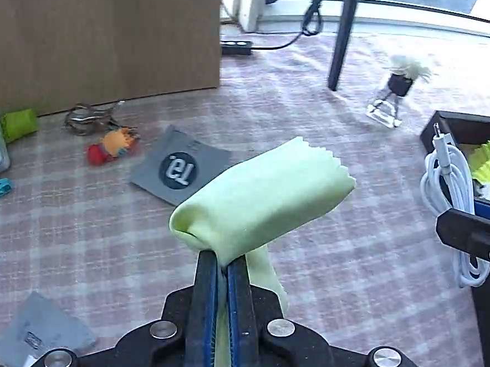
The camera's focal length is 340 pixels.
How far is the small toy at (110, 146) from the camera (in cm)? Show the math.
Real size ~ 5.6 cm
Opposite edges: (87, 158), (137, 133)
Apparent size = sqrt((137 - 87)**2 + (158 - 133)**2) = 56 px
Depth = focal length * real size / apparent size = 340 * 5.6 / 56 = 34.0 cm
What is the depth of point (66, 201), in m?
0.301
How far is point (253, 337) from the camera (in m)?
0.075
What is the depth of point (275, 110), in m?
0.377
